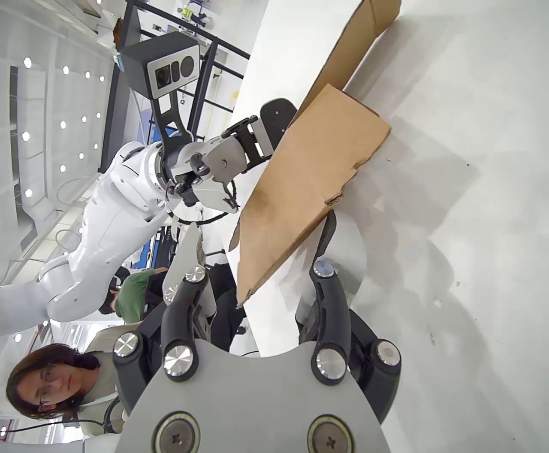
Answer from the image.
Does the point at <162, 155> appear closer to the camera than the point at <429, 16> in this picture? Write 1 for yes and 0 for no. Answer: 0
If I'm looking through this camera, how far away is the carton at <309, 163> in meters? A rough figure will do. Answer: 0.13
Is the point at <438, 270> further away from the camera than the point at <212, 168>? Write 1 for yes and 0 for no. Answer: 0
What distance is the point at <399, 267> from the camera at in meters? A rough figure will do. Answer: 0.11
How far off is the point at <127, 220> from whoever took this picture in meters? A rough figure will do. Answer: 0.30
